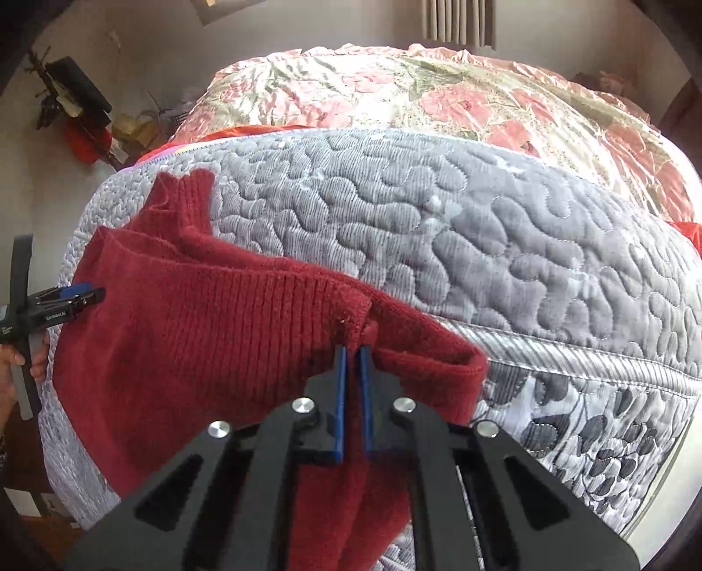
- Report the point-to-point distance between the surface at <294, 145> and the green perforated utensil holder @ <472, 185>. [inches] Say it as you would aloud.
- No green perforated utensil holder visible
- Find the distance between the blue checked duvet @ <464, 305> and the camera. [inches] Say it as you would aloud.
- Can't see any blue checked duvet
